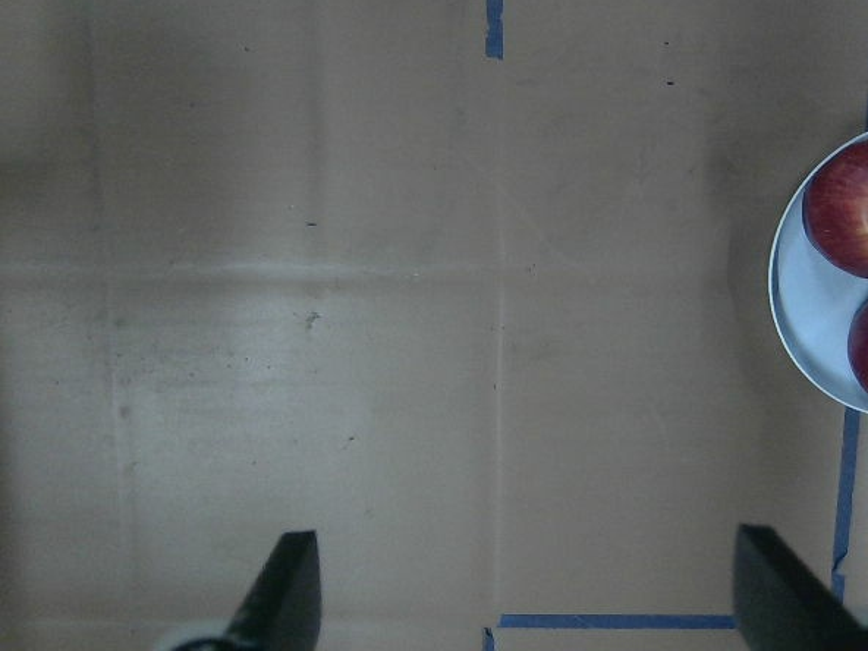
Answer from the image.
[request] What's the left-right separation from the fingertips to the plate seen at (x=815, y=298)?
(A) right by 20.0 centimetres
(B) left by 20.0 centimetres
[reply] A
[request] Suppose you drive the end effector forward by 20 centimetres. Would you still come up short of the plate?
(A) No
(B) Yes
[reply] B
[request] In the wrist camera's image, what's the vertical gap between the plate and the gripper's pointing direction?
(A) up by 3.2 centimetres
(B) down by 3.2 centimetres
[reply] A
